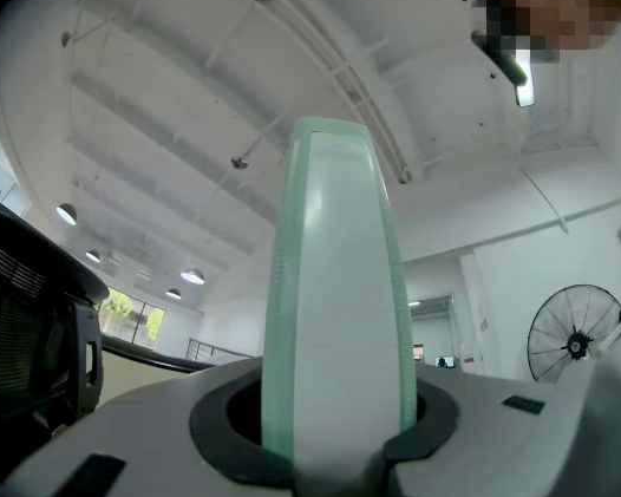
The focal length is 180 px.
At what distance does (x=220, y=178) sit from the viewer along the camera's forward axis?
9.800 ft

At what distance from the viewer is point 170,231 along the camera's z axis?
4.045 m

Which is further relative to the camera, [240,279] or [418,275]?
[240,279]

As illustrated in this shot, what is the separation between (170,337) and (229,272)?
3.438 m

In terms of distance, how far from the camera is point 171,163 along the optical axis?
106.81 inches

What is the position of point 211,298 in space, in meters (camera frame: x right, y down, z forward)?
(-3.314, 1.601, 5.444)

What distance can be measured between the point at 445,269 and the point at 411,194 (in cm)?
200.4

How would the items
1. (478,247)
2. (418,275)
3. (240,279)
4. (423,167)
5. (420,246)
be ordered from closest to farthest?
(478,247)
(420,246)
(423,167)
(418,275)
(240,279)

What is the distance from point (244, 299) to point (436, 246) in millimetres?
3826

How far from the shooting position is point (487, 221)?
4.395 ft

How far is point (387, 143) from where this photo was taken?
188.8 cm

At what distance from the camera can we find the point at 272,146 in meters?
2.337

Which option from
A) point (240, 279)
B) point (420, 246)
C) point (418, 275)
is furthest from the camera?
point (240, 279)

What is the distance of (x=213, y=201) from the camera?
3428 mm

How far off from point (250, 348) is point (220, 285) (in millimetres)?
3038

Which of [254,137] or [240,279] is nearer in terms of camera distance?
[254,137]

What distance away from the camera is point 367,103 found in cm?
157.2

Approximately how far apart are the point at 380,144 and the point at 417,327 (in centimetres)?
521.4

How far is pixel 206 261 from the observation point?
485.2cm

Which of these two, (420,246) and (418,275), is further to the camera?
(418,275)

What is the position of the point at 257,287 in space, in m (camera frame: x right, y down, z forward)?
(-1.136, 0.826, 3.707)

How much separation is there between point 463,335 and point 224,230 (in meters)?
5.443

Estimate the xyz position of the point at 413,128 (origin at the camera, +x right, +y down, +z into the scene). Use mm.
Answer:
(1232, -1517, 1789)
